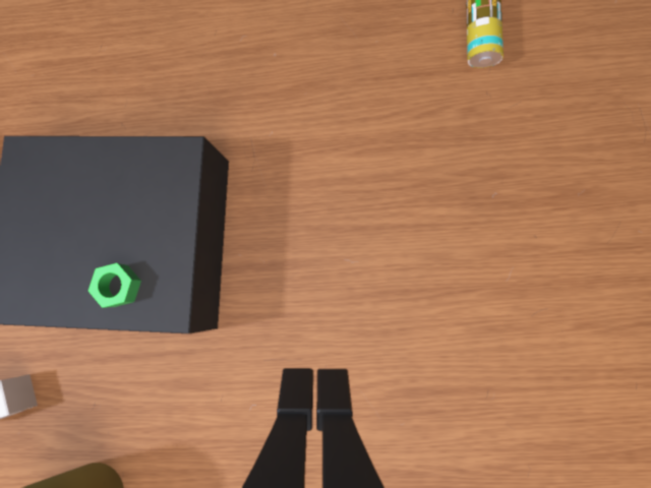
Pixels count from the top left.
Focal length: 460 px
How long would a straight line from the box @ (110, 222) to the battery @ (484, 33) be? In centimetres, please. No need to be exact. Straight line: 30 cm.
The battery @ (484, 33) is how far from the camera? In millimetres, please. Close to 340 mm.
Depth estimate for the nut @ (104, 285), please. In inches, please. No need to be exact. I'd say 12 in.
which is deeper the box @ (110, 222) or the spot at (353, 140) I'd go with the spot at (353, 140).
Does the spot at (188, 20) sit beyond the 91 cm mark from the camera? no
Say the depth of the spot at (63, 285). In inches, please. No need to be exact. 12 in or so.
